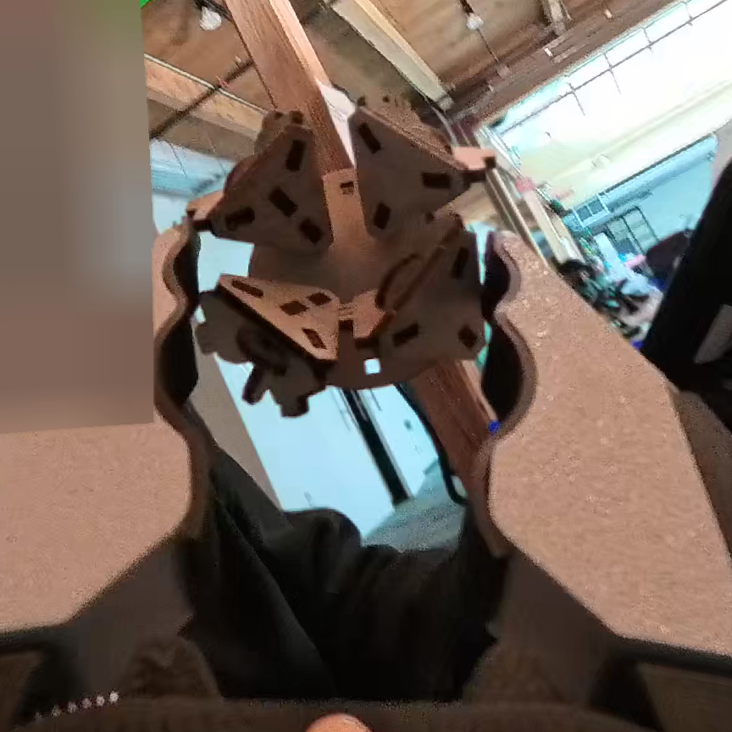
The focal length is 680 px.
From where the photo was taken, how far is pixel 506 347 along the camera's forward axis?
102mm

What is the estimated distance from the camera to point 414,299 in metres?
0.128

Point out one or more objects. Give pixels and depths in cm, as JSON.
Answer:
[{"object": "wooden puzzle assembly", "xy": [344, 268], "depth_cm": 14.8}]

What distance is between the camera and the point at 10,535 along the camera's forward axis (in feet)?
0.235

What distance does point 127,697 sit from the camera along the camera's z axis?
6.7cm

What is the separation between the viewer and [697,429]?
0.087 metres

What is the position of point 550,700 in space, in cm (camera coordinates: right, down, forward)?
(1.6, 2.9, 6.5)

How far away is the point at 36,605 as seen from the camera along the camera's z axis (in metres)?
0.066

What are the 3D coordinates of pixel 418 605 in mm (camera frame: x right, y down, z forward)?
(28, 130, 401)

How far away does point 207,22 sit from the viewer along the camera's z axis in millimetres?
3859

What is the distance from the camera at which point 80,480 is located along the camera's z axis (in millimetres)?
77
